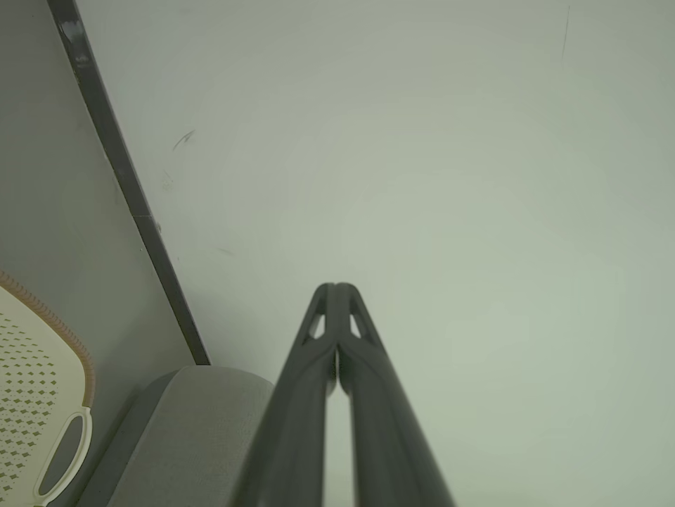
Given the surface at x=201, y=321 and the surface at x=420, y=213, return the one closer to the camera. Of the surface at x=420, y=213 and the surface at x=201, y=321, the one nearer the lens is the surface at x=420, y=213.
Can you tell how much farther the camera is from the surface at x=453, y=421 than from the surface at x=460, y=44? The camera's distance to the surface at x=453, y=421 is greater than its distance to the surface at x=460, y=44 by 41.9 centimeters.
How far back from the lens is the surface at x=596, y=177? The distance from the camera to the surface at x=596, y=177 comes out to 70.8 centimeters.
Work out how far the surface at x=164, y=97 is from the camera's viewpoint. The range from the camera to the surface at x=164, y=97 is 68.7 centimeters.
